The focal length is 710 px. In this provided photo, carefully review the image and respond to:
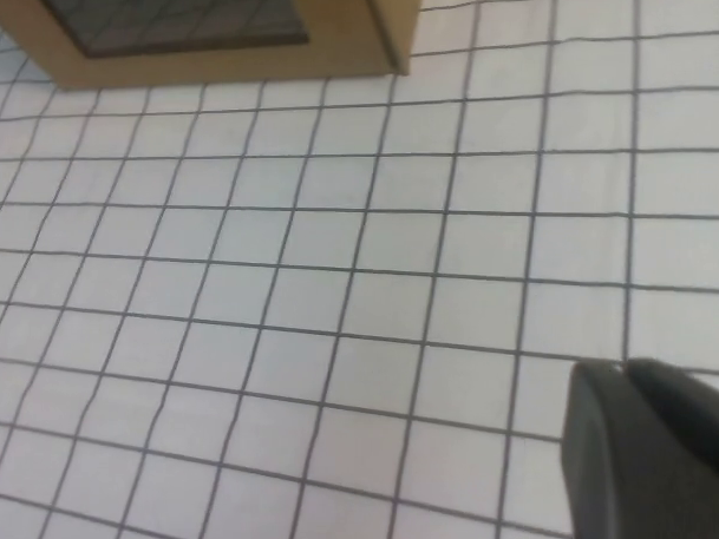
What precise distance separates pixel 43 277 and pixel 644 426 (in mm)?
468

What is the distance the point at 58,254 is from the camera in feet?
1.593

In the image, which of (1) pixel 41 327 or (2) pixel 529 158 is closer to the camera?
(2) pixel 529 158

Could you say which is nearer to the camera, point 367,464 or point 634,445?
point 634,445

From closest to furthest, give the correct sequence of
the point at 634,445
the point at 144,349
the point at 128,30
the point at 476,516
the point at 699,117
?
the point at 634,445, the point at 476,516, the point at 699,117, the point at 144,349, the point at 128,30

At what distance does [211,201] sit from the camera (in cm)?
46.2

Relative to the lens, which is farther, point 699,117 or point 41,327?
point 41,327

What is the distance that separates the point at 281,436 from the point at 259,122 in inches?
8.68

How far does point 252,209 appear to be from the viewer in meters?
0.448

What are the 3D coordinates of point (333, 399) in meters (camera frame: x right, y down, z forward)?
(-0.013, 0.068, 0.369)

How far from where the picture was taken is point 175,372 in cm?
40.9

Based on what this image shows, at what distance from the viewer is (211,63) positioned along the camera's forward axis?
490 millimetres

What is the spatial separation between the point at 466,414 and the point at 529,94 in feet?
0.634

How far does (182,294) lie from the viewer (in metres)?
0.434

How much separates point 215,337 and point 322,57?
19.0cm

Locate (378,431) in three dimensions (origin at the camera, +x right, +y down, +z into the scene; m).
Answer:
(0.009, 0.080, 0.354)

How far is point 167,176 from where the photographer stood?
1.596ft

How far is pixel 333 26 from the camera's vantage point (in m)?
0.425

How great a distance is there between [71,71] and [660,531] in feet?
1.874

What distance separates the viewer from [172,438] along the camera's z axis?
389mm

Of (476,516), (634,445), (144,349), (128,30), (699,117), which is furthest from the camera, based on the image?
(128,30)

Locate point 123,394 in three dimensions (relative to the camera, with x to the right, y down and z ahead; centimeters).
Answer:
(-13.7, 7.3, 41.4)

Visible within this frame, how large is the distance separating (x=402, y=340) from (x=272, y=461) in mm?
91
